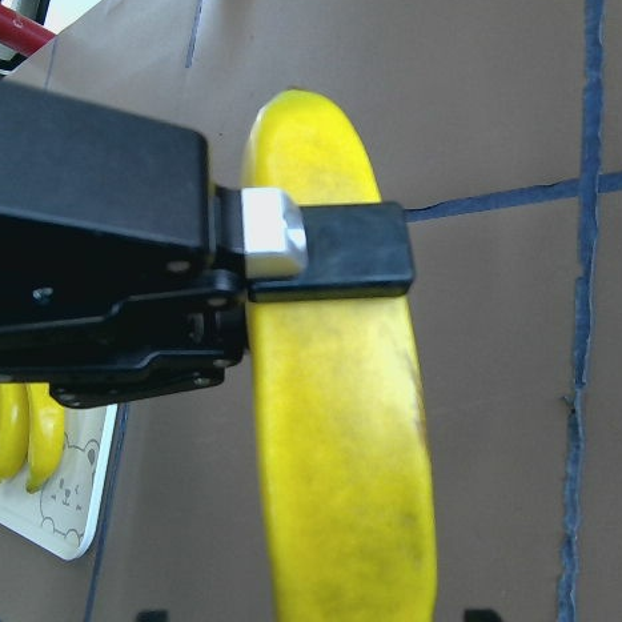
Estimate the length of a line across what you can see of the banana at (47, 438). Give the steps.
Physical span ≈ 3.4 cm
Edge pixels: (30, 438), (63, 438)
Span in pixels = 63 − 30 = 33 px
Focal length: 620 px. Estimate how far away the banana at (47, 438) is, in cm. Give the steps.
Depth = focal length × physical span / span in pixels = 620 × 3.4 / 33 = 63.9 cm
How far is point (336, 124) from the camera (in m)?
0.157
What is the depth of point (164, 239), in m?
0.108
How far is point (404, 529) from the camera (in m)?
0.127
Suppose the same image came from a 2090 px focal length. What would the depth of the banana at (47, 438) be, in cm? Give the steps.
Depth = focal length × physical span / span in pixels = 2090 × 3.4 / 33 = 215.3 cm
